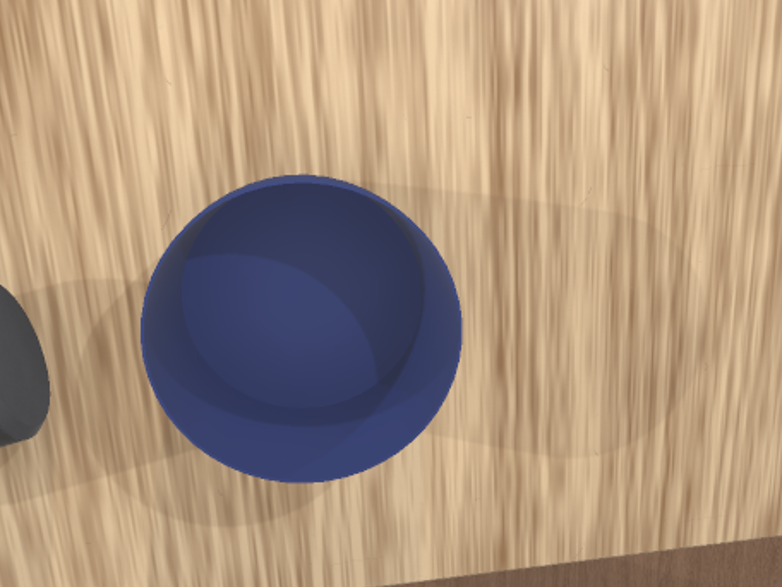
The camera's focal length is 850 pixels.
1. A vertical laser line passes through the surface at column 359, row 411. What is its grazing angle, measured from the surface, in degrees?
7 deg
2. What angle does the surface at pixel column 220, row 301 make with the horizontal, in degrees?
0 deg
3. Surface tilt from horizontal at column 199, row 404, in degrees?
85 deg
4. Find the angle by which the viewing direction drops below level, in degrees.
75 deg
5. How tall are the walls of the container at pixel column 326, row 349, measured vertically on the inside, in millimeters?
61 millimetres
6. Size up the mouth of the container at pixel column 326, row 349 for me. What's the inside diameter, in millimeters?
113 millimetres
